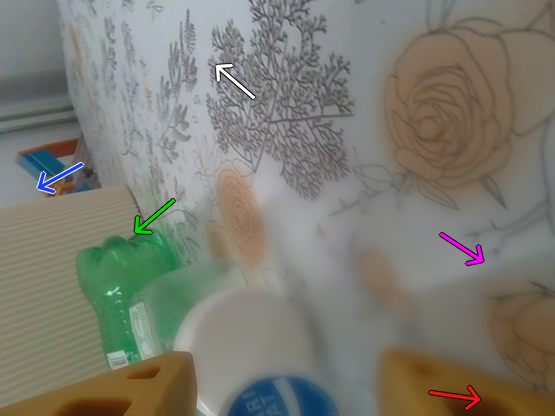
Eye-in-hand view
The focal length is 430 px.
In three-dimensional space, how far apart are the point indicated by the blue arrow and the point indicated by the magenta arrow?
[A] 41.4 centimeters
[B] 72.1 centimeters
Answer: [B]
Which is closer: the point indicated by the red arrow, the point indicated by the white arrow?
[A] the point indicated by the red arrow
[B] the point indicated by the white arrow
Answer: [A]
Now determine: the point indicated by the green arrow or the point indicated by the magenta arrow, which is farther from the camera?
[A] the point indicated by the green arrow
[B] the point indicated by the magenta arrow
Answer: [A]
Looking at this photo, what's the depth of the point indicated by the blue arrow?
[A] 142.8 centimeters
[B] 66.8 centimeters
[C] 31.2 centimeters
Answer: [B]
